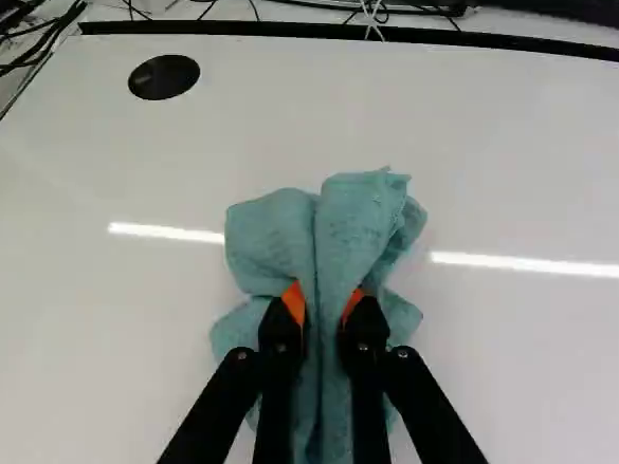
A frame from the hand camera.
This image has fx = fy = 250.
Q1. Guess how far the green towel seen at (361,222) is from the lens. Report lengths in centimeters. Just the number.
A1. 14.8

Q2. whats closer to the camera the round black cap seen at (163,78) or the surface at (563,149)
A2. surface at (563,149)

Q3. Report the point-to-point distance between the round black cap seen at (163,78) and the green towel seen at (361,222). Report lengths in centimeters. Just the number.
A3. 33.5

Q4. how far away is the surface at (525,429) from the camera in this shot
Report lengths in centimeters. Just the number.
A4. 15.3

